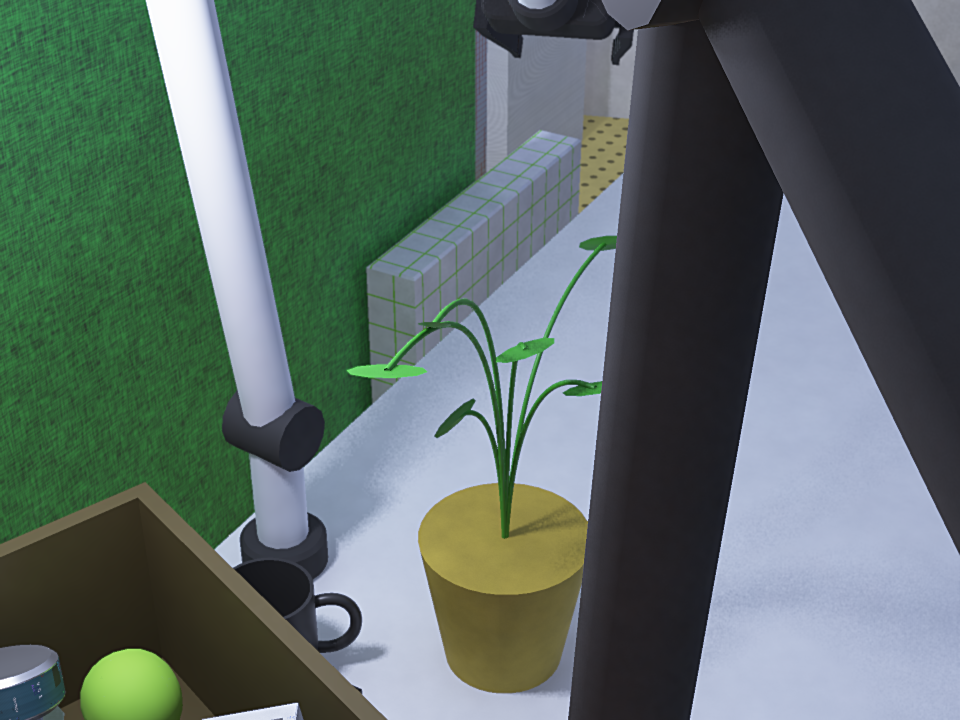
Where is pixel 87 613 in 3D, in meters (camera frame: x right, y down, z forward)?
(-0.304, 0.197, 1.169)

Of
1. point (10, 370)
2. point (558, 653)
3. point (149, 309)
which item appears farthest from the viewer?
point (149, 309)

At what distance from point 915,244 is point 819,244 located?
38mm

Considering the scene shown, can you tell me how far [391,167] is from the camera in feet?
7.17

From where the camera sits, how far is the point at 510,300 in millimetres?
1735

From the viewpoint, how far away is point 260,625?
104.1cm

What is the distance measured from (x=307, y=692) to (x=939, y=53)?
0.67m

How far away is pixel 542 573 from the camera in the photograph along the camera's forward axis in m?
1.15

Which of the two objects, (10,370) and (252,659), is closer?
(252,659)

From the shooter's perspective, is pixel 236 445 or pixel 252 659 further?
pixel 236 445

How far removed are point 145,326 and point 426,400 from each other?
1.332 feet

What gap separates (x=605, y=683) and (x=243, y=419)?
56.0 cm

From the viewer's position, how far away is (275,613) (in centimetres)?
104.3

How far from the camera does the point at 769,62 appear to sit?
492mm

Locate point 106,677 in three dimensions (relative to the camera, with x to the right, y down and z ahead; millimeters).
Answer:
(-262, 223, 1058)

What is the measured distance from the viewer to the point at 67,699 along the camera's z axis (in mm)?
1194

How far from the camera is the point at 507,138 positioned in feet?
10.97

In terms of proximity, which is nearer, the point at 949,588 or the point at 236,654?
the point at 236,654

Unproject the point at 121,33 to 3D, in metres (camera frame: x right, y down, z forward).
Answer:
(-0.381, -0.347, 1.601)

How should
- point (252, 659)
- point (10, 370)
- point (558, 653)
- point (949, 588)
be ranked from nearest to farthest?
1. point (252, 659)
2. point (558, 653)
3. point (949, 588)
4. point (10, 370)

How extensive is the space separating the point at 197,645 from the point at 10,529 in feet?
1.90

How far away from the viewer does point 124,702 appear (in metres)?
1.05

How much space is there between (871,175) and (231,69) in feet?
4.64
